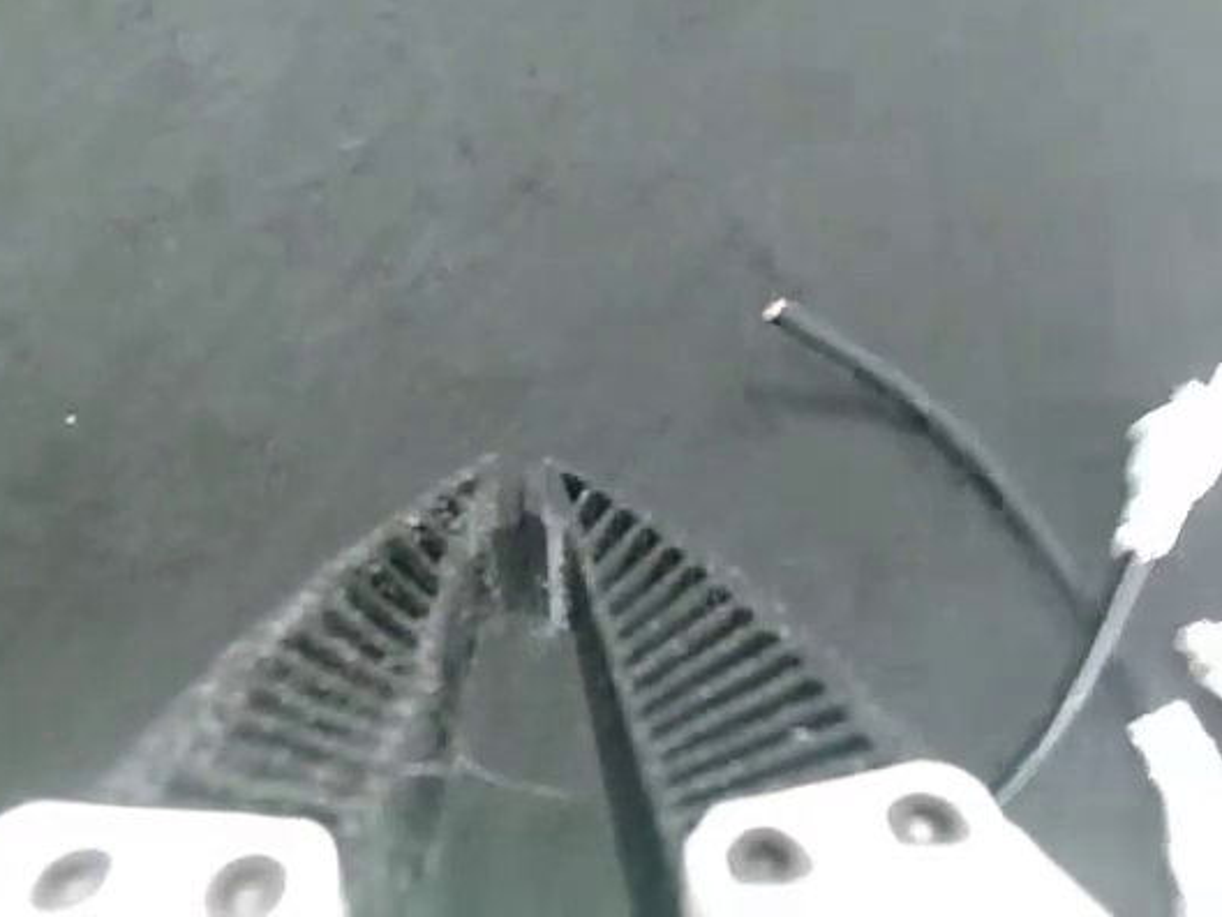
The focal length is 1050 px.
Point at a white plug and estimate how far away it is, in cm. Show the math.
Position in the image: (1183, 442)
Opposite edges: (1136, 425), (1214, 482)
Size in pixels = √((1214 - 1136)² + (482 - 425)²) = 97 px
Real size ≈ 2.1 cm
Distance from the camera = focal length · real size / size in pixels = 1050 · 2.1 / 97 = 22.7 cm
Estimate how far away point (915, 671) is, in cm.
20.8
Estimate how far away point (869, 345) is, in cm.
22.7
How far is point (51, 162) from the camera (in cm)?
16.8
